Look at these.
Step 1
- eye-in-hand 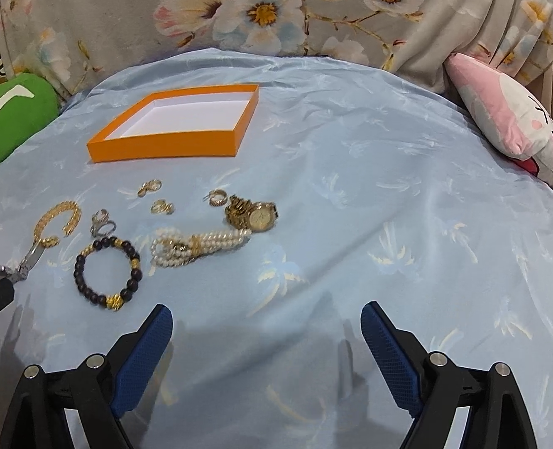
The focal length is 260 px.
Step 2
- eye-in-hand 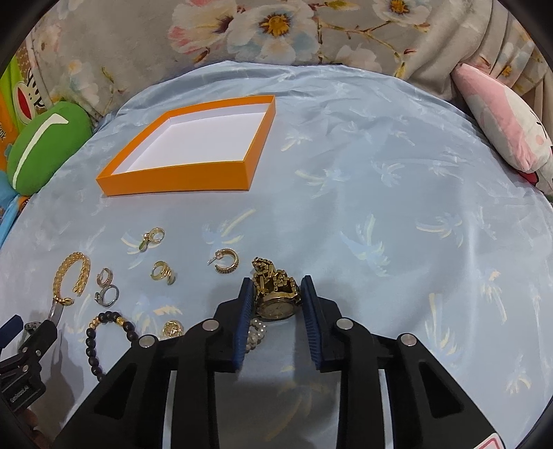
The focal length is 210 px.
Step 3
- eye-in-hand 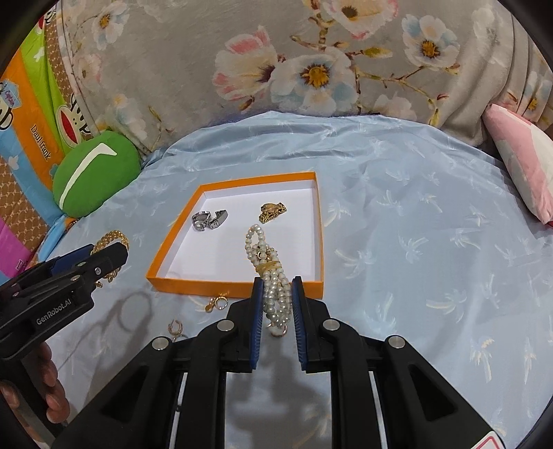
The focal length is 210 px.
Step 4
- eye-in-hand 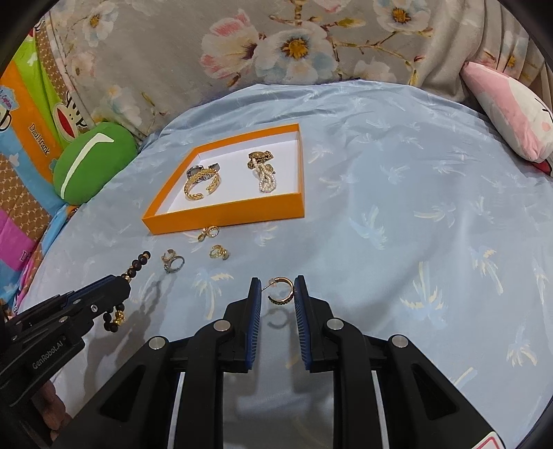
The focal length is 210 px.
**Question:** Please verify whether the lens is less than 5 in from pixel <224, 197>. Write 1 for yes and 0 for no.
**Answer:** 0

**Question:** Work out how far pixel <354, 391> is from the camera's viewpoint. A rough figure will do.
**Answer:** 2 in

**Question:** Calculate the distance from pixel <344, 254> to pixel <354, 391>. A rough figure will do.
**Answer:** 5 in

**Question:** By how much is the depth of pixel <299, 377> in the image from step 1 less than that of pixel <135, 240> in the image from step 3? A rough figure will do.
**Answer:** 9 in

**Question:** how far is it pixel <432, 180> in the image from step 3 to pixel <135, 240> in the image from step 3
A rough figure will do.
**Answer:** 23 in

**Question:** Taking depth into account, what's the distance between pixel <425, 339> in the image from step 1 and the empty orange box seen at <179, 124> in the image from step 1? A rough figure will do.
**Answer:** 15 in

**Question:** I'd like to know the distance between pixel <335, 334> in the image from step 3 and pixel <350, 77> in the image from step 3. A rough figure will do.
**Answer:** 22 in

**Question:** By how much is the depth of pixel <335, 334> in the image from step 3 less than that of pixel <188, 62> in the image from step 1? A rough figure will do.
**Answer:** 15 in

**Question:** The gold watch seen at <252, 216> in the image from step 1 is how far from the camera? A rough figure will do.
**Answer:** 7 in

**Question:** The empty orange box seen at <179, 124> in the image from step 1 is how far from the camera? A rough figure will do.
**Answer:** 14 in

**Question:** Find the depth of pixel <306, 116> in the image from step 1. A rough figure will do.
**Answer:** 14 in

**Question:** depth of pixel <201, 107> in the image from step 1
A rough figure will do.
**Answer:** 16 in

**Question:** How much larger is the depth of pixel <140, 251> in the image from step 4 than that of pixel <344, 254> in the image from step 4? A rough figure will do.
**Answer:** 3 in

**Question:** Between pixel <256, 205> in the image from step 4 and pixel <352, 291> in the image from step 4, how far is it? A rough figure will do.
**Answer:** 5 in

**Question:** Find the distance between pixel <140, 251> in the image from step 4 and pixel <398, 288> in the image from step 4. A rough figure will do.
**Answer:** 12 in

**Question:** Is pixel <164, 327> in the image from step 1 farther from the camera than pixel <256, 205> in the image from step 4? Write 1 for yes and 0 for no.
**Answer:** 0

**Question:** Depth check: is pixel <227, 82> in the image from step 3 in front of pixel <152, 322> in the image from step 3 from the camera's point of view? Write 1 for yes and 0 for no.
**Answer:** 0

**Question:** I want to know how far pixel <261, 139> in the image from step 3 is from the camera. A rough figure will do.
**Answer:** 18 in

